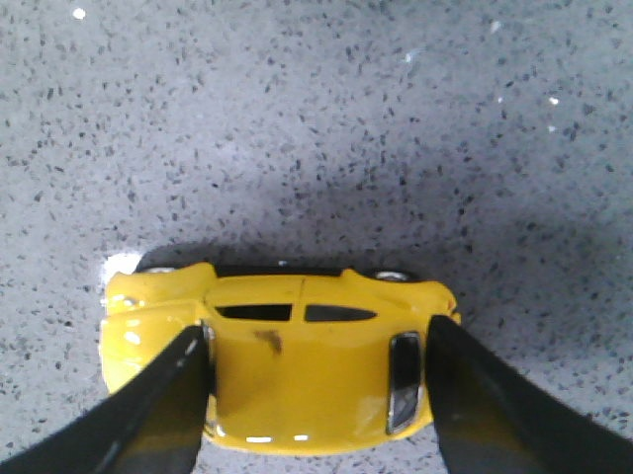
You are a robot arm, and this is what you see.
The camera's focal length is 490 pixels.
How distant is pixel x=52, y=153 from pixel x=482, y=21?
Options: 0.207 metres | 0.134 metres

0.134 metres

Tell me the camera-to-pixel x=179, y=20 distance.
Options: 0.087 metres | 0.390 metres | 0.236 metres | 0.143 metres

0.143 metres

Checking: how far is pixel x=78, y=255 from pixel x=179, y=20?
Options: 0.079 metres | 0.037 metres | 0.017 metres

0.079 metres

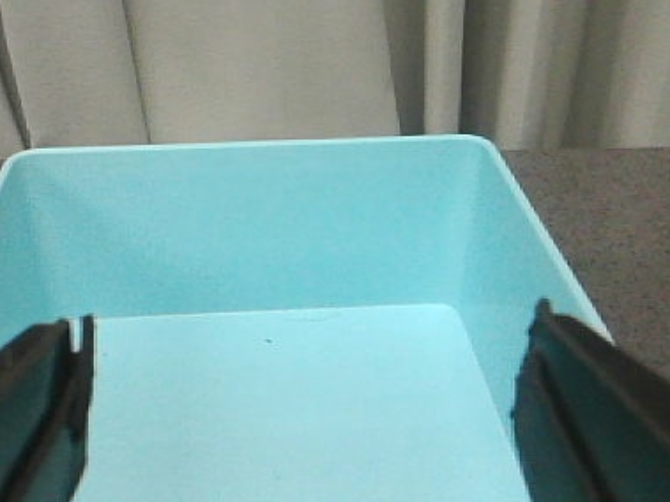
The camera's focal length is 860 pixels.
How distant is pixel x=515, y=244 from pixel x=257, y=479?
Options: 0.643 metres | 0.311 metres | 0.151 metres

0.151 metres

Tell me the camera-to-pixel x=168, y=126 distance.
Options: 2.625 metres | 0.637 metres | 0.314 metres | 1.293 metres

0.637 metres

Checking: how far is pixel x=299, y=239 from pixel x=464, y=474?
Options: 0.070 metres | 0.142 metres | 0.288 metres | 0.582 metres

0.142 metres

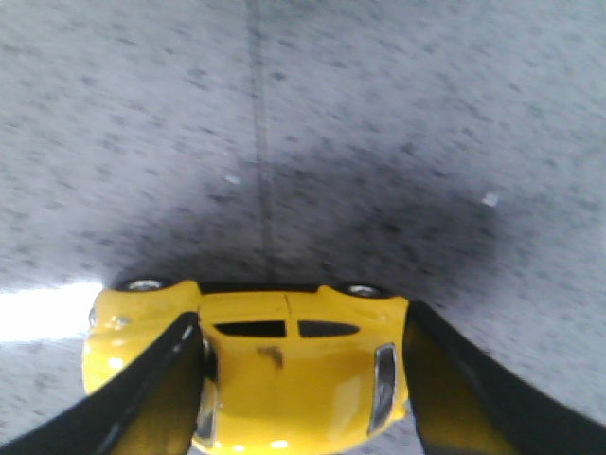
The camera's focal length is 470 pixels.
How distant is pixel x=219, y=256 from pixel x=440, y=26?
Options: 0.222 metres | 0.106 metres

0.106 metres

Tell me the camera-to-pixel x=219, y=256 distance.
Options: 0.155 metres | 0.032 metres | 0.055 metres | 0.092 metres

0.155 metres

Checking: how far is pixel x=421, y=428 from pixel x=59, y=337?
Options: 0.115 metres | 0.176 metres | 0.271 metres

0.115 metres

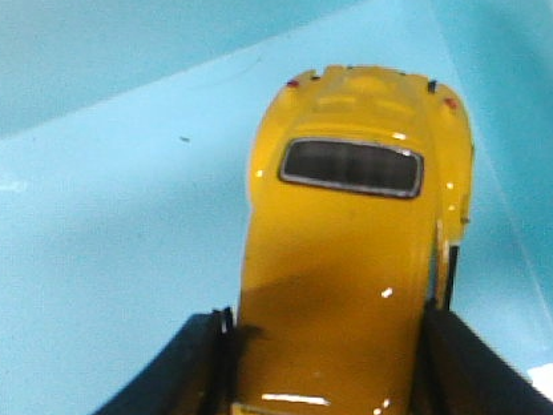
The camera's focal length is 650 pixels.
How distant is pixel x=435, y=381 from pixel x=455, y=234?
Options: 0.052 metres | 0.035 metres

0.035 metres

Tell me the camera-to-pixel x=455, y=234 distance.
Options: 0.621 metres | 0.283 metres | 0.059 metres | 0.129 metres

0.129 metres

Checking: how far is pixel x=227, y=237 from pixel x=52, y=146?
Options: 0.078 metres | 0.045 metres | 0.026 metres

0.078 metres

